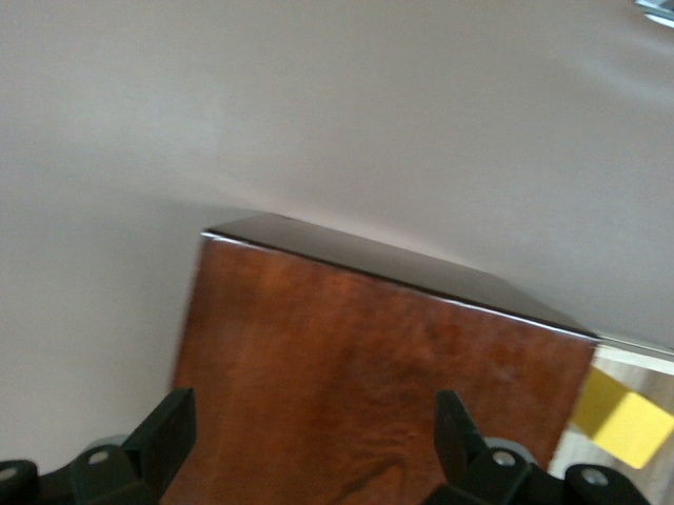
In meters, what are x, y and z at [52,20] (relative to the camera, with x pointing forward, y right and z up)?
(0.436, -0.309, 0.254)

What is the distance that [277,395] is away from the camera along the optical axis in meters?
0.265

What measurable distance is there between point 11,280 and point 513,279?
590 millimetres

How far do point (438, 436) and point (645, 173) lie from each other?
45.0cm

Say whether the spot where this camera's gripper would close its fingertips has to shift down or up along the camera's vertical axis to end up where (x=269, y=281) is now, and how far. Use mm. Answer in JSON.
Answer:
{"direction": "up", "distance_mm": 47}

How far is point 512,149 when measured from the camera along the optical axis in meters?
0.443

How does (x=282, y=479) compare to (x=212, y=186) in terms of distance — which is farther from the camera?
(x=212, y=186)

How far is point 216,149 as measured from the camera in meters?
0.452

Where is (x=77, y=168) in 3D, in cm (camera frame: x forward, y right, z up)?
(45.9, -29.8, 10.0)

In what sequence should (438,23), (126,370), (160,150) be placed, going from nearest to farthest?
(438,23), (160,150), (126,370)

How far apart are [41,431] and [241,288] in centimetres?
45.2

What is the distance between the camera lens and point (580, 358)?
0.257 meters

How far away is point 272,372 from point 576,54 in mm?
443

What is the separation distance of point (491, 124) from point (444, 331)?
0.282m

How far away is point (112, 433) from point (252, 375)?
0.366 m

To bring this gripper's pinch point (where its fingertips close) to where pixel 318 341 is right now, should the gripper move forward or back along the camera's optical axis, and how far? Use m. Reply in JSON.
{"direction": "forward", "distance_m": 0.094}

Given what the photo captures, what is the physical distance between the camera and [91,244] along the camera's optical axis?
47.2cm

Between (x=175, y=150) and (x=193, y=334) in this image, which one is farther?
(x=175, y=150)

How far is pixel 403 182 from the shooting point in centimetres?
45.1

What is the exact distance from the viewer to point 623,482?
0.095 m

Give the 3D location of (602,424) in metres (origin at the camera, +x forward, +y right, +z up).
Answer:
(0.310, 0.201, -0.128)

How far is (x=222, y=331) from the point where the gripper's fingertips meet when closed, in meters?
0.116

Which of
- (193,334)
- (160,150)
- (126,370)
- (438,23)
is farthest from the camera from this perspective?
(126,370)

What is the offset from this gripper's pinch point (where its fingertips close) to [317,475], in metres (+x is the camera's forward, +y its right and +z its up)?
(0.109, -0.005, -0.084)

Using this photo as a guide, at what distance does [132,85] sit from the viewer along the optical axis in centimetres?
44.4

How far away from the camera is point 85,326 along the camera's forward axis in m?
0.487

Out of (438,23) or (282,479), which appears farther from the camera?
(438,23)
